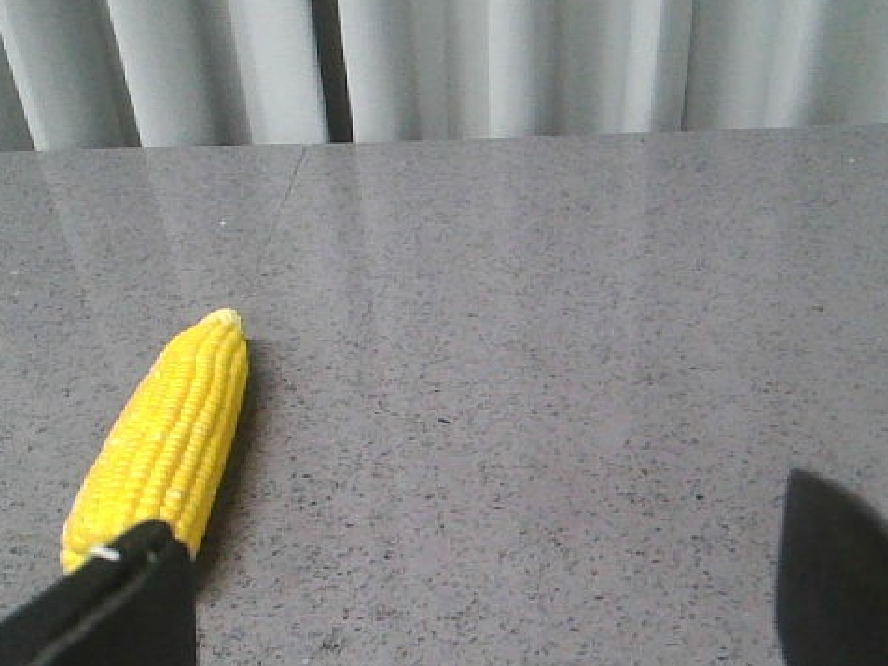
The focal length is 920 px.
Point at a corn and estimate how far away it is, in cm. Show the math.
Location: (157, 469)
Opposite edges: (114, 426), (223, 470)
Apparent size = √((223 − 114)² + (470 − 426)²) = 118 px
Physical size ≈ 4.7 cm
Depth = focal length × physical size / apparent size = 920 × 4.7 / 118 = 36.6 cm
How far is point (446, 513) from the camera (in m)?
0.396
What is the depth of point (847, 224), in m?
0.602
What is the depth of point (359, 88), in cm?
73.5
